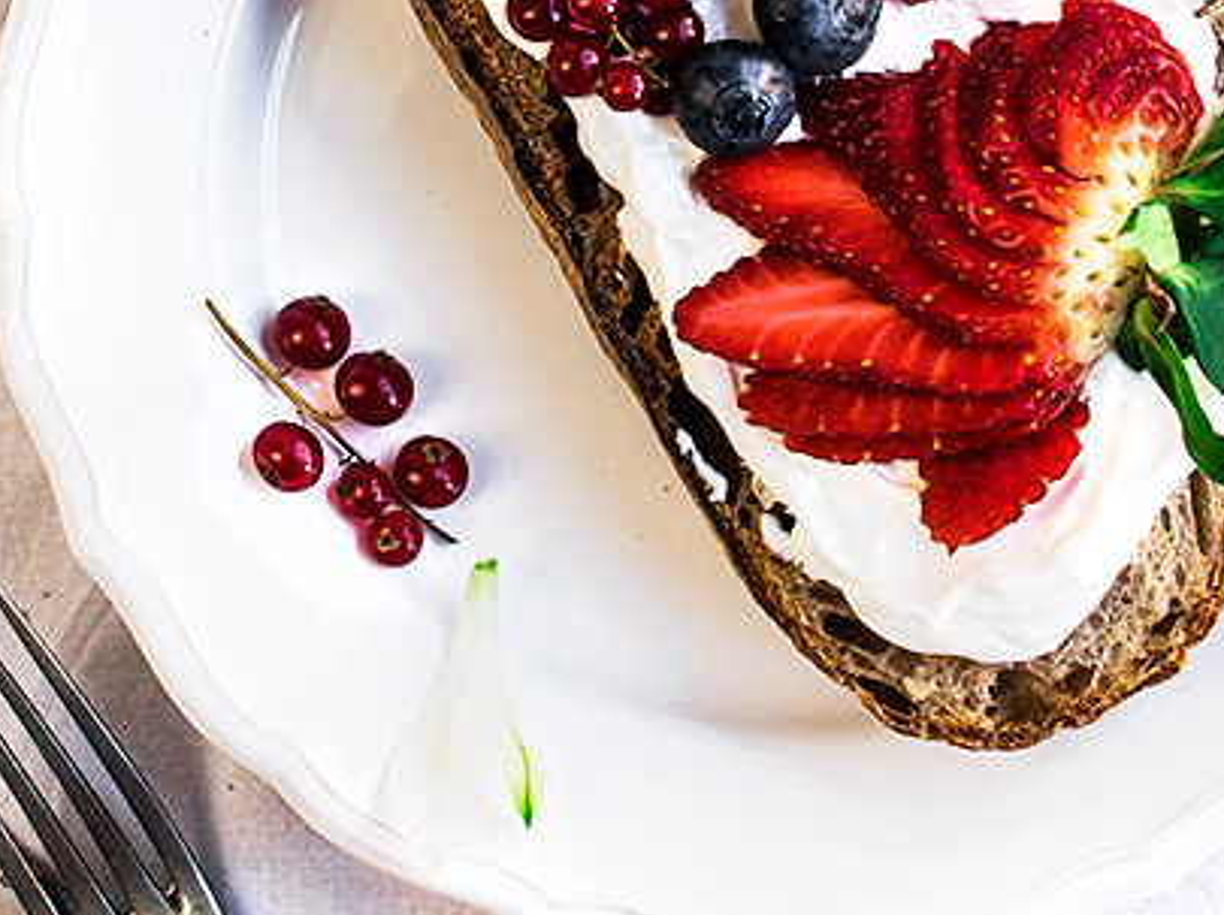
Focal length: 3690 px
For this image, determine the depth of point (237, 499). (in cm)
50.0
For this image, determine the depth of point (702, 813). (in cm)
49.4
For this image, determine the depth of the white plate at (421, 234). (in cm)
51.0
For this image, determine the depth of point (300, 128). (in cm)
51.0
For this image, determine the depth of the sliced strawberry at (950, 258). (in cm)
45.1
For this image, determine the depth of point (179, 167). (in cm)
50.2
